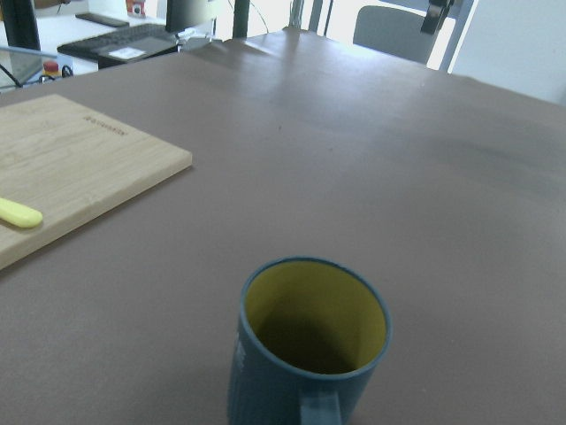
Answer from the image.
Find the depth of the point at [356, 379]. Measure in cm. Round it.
22
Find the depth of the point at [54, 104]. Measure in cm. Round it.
58
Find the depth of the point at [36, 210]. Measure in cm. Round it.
42
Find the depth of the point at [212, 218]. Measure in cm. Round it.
48
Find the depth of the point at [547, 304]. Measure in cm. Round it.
45
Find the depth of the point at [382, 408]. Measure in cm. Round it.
32
